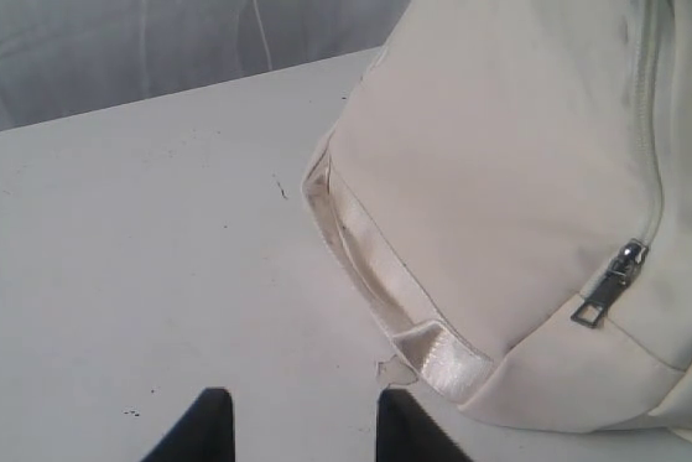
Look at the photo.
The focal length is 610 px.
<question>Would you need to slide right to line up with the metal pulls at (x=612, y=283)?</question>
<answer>yes</answer>
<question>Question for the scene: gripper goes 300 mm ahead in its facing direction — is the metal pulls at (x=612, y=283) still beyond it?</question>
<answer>no</answer>
